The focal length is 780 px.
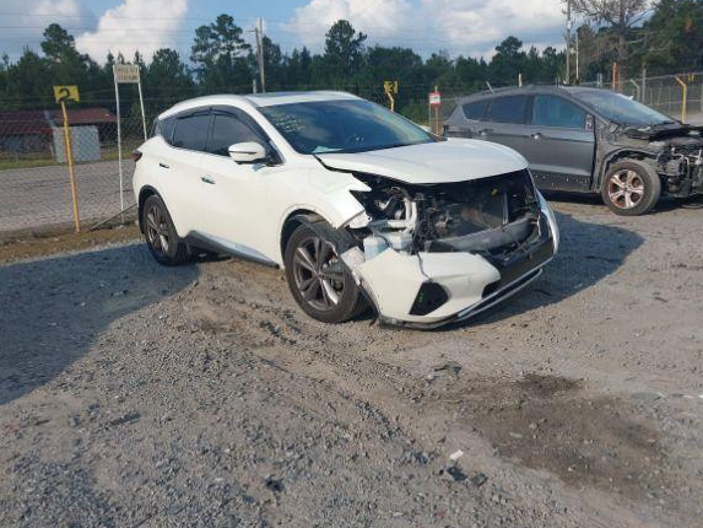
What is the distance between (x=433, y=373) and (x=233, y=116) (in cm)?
344

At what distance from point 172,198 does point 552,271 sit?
3.82 meters

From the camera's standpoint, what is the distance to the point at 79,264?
889 centimetres

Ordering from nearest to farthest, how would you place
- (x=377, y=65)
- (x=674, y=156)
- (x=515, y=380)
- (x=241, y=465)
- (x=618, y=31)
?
(x=241, y=465), (x=515, y=380), (x=674, y=156), (x=618, y=31), (x=377, y=65)

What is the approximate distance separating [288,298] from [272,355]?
1.43 m

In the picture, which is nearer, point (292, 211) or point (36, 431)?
point (36, 431)

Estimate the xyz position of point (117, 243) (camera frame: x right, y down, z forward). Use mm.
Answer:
(-3031, -262, 10113)

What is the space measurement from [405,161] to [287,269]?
1.31m

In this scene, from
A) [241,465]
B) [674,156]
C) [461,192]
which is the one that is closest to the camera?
[241,465]

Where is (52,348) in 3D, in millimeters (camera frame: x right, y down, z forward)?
(-2289, 643, 5984)

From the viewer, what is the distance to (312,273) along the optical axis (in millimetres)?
6091

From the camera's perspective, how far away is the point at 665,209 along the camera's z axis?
10.5 m

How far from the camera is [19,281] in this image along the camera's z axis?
27.1ft

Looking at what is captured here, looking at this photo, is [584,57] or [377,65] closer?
[584,57]

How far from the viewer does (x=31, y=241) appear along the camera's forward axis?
10923 mm

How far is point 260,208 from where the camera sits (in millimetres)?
6541

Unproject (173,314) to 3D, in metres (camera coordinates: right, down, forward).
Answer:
(-1.52, 0.43, 6.67)

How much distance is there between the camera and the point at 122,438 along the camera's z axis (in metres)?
4.28

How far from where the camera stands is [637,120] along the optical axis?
1046 centimetres

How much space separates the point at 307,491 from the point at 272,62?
6337 cm

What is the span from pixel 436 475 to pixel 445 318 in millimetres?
1885

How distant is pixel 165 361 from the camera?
5.51 metres

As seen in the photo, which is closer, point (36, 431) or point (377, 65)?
point (36, 431)
